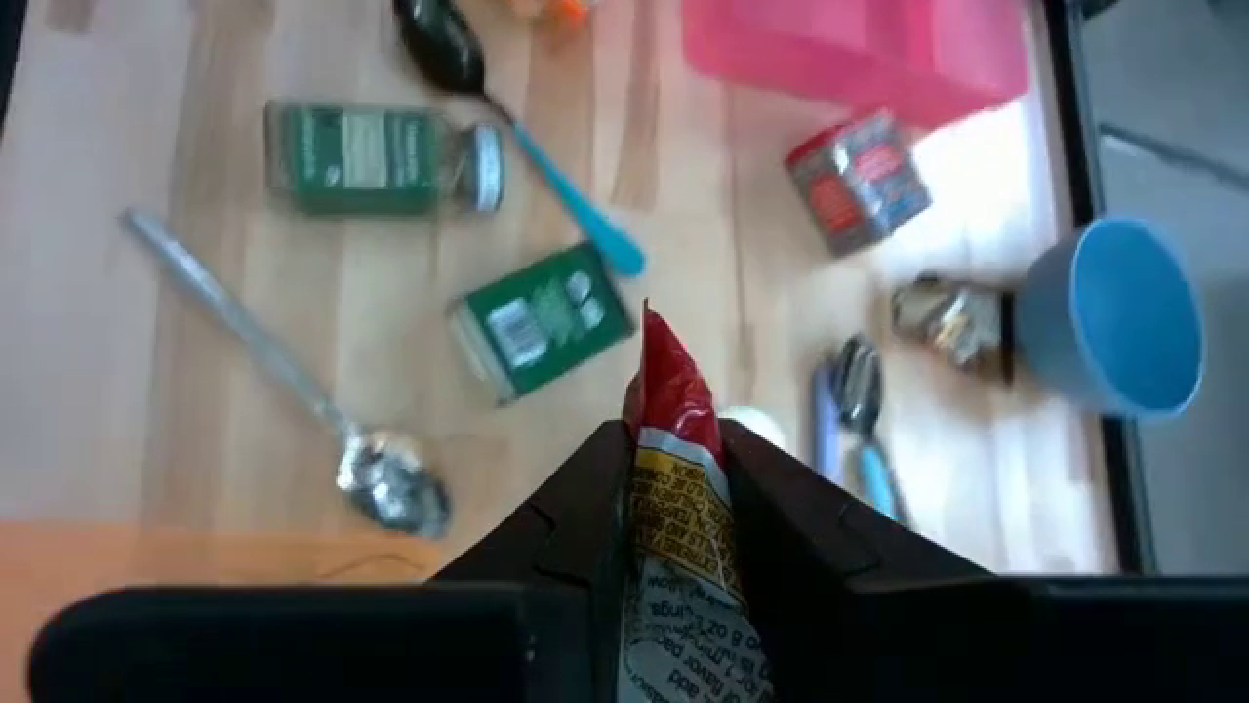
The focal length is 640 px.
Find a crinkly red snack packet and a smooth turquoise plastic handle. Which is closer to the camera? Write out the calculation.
Crinkly red snack packet: pixel (691, 651), depth ≈ 8.1 cm
Smooth turquoise plastic handle: pixel (617, 247), depth ≈ 37.7 cm
Depths: 8.1 < 37.7
Answer: crinkly red snack packet
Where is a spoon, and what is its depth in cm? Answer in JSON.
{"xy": [440, 40], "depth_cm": 33.3}
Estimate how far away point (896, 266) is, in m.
0.465
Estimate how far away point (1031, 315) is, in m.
0.457
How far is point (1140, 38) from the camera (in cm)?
224.4
